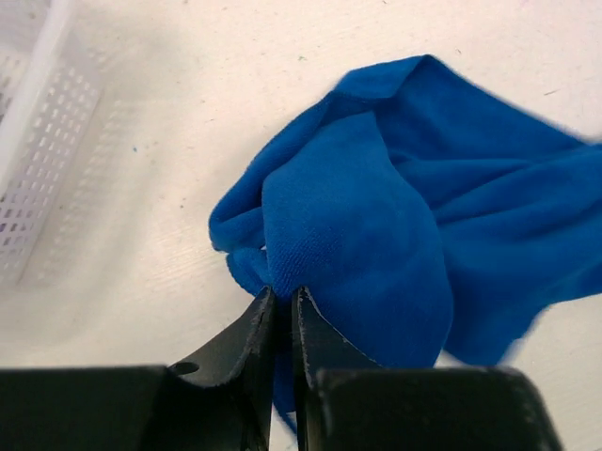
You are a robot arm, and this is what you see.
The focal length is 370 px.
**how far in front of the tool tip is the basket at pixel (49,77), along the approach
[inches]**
4.7 in.

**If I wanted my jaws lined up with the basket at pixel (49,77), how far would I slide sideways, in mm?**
135 mm to the left.

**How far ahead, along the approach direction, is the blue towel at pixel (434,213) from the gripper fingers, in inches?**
4.1 in.

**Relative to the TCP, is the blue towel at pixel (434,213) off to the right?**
Yep.

